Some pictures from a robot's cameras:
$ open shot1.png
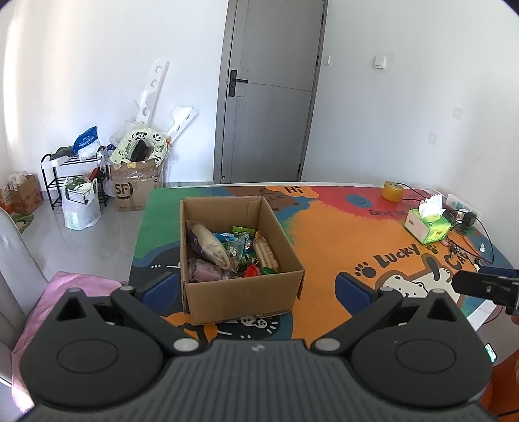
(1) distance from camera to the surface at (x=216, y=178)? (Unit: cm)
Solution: 217
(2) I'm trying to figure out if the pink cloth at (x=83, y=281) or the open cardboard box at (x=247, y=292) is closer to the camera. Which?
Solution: open cardboard box
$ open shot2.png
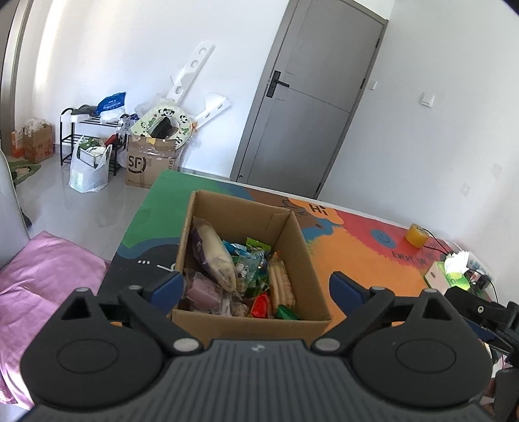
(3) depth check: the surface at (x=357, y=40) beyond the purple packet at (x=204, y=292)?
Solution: Yes.
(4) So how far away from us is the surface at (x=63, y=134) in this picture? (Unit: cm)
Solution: 154
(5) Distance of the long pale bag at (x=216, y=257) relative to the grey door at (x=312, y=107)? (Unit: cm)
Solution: 189
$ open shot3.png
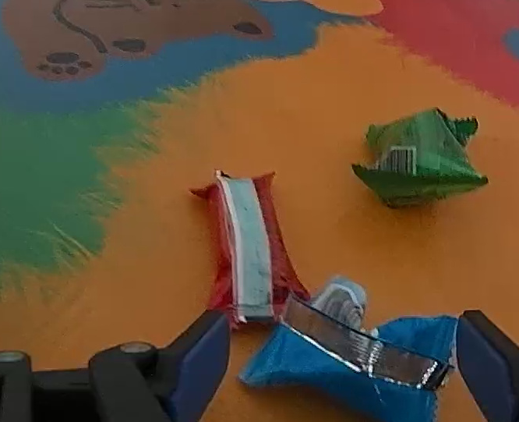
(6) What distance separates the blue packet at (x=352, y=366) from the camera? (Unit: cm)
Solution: 16
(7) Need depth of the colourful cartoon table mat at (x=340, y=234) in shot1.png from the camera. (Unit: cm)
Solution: 56
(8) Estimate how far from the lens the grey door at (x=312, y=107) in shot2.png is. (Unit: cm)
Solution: 183
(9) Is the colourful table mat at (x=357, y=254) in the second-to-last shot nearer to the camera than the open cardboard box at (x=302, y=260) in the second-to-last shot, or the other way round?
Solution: open cardboard box
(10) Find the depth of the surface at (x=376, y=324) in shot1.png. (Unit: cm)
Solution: 7
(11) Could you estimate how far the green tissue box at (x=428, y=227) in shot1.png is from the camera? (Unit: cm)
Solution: 52
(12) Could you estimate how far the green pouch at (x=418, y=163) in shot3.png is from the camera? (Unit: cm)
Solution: 22
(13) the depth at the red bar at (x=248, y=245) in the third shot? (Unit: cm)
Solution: 19
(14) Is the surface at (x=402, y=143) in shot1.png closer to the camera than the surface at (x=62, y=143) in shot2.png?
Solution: Yes.
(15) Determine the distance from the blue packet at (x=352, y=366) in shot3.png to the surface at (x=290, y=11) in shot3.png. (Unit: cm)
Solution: 26
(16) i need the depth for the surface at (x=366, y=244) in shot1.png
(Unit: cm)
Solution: 53
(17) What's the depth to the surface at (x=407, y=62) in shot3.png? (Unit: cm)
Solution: 33
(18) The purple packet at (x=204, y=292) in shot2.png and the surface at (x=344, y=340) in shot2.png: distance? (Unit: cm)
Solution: 20
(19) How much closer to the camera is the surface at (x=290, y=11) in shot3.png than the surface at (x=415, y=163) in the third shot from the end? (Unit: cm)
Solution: 68
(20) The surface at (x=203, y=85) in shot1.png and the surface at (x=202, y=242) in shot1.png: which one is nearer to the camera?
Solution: surface at (x=202, y=242) in shot1.png
